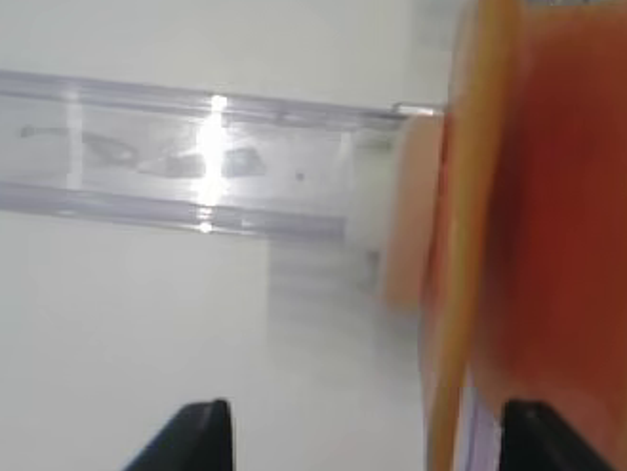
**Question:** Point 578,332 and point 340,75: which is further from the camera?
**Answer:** Point 340,75 is the farther one.

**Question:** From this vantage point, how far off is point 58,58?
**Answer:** About 9.2 in from the camera.

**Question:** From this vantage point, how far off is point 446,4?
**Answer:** Approximately 8.7 in.

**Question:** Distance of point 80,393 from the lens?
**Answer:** It's 9.8 in away.

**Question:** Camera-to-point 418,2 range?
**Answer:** It's roughly 8.8 in from the lens.

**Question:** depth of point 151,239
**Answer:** Looks like 9.5 in.

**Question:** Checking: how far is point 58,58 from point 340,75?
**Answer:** Straight line: 2.7 in.

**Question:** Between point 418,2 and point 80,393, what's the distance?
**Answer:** I'd say 5.2 in.

